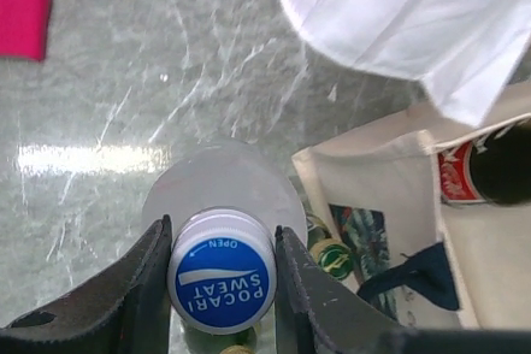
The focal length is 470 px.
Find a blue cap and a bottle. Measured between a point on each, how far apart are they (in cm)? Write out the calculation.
Blue cap: at (222, 272), depth ~ 12.3 cm
Bottle: at (519, 164), depth ~ 30.8 cm
Difference in the image plane ~ 18.8 cm
Depth difference = 30.8 - 12.3 = 18.5 cm
Straight-line distance = sqrt(difference in the image plane**2 + depth difference**2) = sqrt(18.8**2 + 18.5**2) = 26.4 cm
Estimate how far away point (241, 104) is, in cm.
48.7
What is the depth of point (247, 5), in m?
0.492
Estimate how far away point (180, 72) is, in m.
0.478
